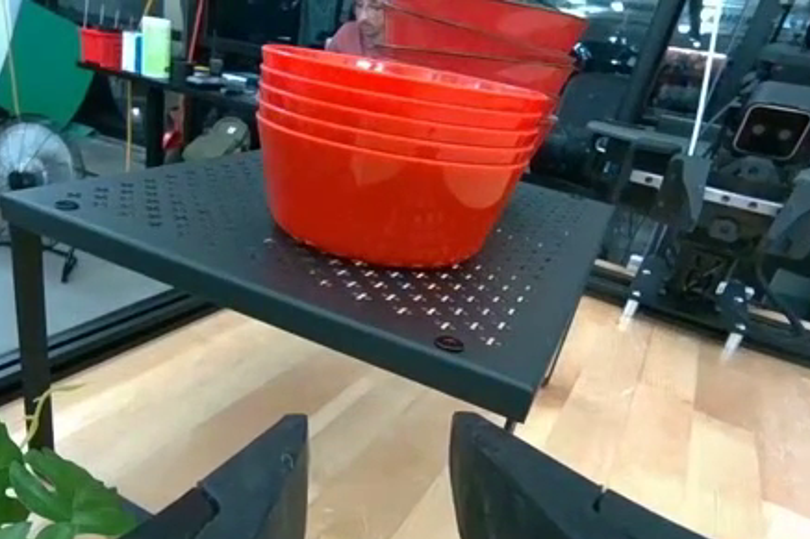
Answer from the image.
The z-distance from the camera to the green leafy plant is 203 millimetres.
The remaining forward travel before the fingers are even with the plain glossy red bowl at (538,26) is 257 millimetres.
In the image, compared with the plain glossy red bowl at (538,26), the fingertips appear lower.
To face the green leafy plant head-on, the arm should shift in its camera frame down.
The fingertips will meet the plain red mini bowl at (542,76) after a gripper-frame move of 109 millimetres to the right, 80 millimetres up and 270 millimetres forward.
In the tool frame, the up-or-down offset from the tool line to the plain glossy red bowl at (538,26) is 104 millimetres up.
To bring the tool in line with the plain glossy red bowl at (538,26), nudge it right.
